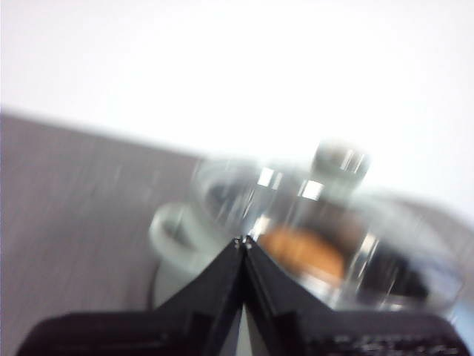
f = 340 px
Question: After rotating the photo 90 degrees counterclockwise, is the orange-brown potato at (304,253) lower or higher than the steamer at (185,245)?
Answer: Higher.

Question: If we keep only the pixel columns to the right of the orange-brown potato at (304,253)'s center, is the steamer at (185,245)'s center kept?
Answer: No.

